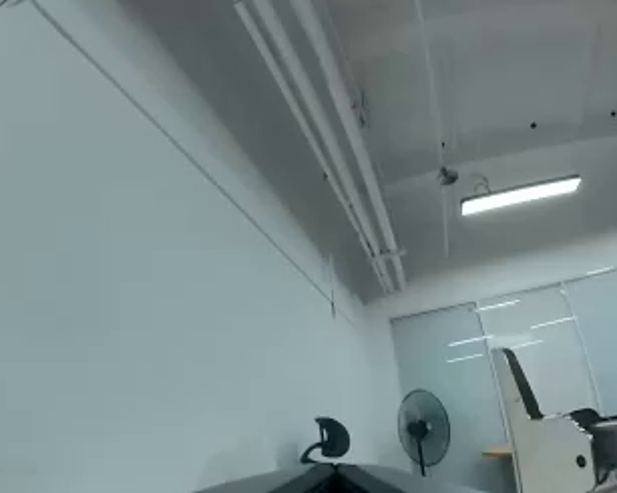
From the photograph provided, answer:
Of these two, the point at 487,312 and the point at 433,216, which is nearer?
the point at 487,312

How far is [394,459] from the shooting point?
2721mm

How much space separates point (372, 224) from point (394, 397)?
199.8cm

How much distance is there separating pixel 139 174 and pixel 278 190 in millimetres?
1305

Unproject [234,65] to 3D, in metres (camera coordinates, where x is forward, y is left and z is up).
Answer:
(2.039, 0.523, 1.262)

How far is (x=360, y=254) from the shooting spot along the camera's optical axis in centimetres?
421.6

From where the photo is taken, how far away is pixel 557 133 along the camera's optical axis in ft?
9.519

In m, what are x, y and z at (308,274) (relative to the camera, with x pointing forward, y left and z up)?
(2.220, 0.002, -0.203)

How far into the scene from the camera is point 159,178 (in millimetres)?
1061

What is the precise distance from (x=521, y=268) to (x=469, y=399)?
185.6 centimetres

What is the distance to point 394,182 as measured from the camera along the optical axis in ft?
11.016

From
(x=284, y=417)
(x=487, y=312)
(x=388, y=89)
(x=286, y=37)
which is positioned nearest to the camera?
(x=284, y=417)

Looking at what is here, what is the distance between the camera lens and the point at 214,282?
3.871 feet

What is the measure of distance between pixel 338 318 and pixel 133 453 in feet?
7.194

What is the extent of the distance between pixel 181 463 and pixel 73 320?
49.2 cm

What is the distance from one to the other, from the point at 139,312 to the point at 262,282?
782 mm

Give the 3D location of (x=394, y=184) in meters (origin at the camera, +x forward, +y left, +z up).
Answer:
(3.397, -0.961, 0.727)

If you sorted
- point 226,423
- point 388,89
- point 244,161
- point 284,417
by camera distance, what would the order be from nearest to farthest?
point 226,423, point 284,417, point 244,161, point 388,89

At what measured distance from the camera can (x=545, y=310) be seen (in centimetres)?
302.4

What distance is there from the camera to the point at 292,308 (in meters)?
1.804

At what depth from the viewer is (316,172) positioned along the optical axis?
3.151 meters

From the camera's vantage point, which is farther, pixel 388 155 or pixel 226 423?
pixel 388 155

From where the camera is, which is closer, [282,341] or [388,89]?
[282,341]
